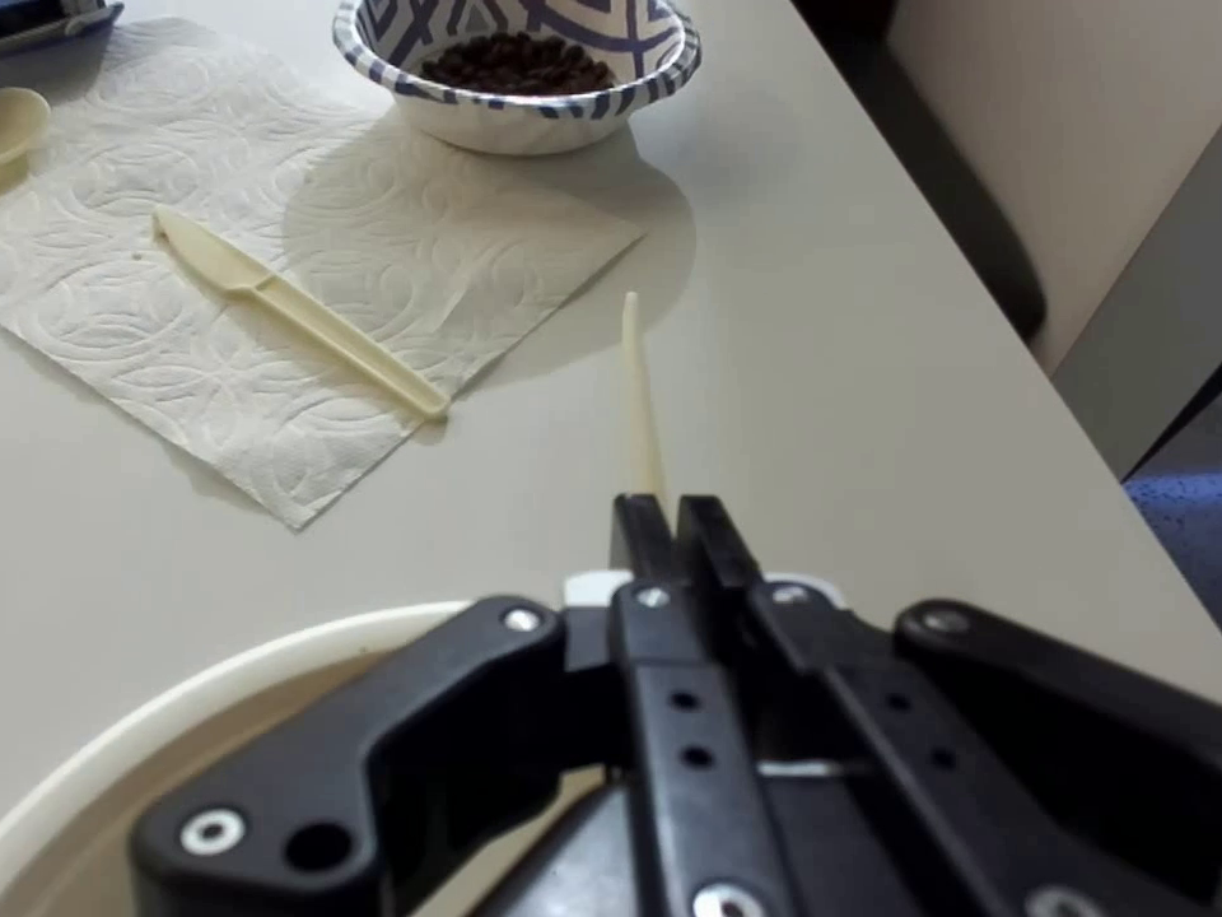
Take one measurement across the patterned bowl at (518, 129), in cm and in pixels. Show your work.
Real size ~ 12.4 cm
Edge pixels: (367, 77), (690, 77)
Size in pixels = 690 - 367 = 323 px
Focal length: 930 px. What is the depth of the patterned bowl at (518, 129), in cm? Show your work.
Distance from the camera = focal length * real size / size in pixels = 930 * 12.4 / 323 = 35.7 cm
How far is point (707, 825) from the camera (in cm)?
7.7
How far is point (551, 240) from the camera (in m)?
0.338
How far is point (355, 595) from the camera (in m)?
0.234
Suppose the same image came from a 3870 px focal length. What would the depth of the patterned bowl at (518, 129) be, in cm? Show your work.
Distance from the camera = focal length * real size / size in pixels = 3870 * 12.4 / 323 = 148.6 cm
